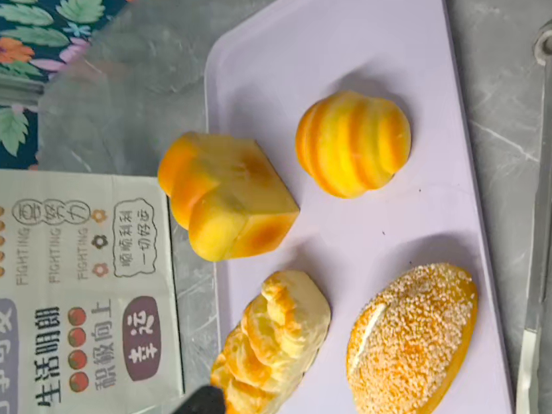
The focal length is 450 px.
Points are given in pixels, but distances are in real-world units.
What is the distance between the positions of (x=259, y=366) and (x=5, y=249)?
235 mm

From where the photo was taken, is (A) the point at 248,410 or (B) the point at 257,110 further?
(B) the point at 257,110

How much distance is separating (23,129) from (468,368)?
2.860 ft

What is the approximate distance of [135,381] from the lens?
48.3 cm

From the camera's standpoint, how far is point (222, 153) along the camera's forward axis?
14.84 inches

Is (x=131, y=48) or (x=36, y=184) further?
(x=131, y=48)

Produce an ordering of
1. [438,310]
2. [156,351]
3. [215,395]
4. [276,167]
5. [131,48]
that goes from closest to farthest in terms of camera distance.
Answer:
[215,395]
[438,310]
[276,167]
[156,351]
[131,48]

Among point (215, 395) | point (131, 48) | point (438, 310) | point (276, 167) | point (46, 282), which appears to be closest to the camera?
point (215, 395)

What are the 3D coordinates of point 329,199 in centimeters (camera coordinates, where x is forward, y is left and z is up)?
(35.2, -4.5, 0.6)

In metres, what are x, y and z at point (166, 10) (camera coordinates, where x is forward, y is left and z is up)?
(0.559, 0.120, 0.217)

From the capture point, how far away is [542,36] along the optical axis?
0.220 metres

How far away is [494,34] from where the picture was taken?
244mm

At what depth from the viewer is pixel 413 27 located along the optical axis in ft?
0.954

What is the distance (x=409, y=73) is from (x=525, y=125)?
9.2 centimetres

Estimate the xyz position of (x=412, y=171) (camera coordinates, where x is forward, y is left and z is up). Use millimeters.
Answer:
(291, -94, 22)

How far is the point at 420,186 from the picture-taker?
28.6 centimetres

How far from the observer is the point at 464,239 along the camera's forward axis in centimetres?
26.2

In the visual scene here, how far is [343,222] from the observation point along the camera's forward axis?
0.340 metres

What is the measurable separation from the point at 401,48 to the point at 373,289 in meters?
0.163

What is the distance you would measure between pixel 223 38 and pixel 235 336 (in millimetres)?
255

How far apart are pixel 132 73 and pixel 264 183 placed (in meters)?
0.332

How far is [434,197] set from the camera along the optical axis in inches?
10.95

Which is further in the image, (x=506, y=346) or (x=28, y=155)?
(x=28, y=155)
